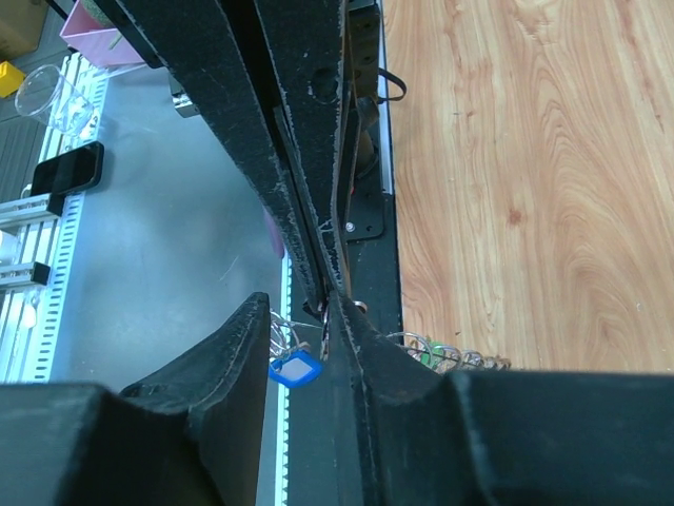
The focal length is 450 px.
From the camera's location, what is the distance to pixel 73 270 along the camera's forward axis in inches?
24.32

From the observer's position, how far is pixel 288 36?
10.3 centimetres

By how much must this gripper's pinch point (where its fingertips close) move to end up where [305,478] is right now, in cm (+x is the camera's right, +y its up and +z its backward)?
(-1.2, -19.8, -28.3)

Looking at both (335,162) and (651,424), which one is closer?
(651,424)

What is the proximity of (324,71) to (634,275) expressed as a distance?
1.311 feet

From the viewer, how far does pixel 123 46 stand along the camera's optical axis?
0.676 metres

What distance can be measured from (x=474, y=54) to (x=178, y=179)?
0.405 metres

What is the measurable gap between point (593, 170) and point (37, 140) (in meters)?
2.447

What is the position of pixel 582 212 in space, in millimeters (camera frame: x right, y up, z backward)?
(228, 38, -440)

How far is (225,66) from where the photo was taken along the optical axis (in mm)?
107

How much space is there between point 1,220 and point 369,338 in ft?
2.624

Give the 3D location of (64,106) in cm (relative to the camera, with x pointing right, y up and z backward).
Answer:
(-43.6, 23.4, -68.4)

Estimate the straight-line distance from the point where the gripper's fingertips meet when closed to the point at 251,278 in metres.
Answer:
0.383

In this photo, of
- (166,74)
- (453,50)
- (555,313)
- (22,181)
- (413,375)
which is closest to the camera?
(413,375)

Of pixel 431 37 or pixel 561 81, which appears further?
pixel 431 37

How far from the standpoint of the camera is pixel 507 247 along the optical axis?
0.450 meters

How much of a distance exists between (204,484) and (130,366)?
0.540 metres

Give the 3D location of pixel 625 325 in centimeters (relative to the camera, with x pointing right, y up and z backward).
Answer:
(24.2, -6.1, -40.1)

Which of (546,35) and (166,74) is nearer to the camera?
(546,35)

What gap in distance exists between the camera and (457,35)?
547 mm

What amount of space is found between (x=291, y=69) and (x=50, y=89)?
762 millimetres

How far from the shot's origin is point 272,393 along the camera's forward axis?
1.538ft

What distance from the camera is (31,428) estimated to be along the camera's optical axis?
31 millimetres

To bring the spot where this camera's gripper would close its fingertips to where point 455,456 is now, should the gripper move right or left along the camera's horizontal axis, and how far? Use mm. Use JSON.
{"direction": "right", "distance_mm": 29}

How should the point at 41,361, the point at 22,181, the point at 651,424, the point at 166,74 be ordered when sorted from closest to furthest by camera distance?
the point at 651,424 < the point at 41,361 < the point at 166,74 < the point at 22,181

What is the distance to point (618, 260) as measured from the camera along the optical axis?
418 mm

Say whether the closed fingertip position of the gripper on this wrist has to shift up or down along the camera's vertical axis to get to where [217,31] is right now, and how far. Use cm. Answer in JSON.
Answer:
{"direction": "up", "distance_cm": 6.7}
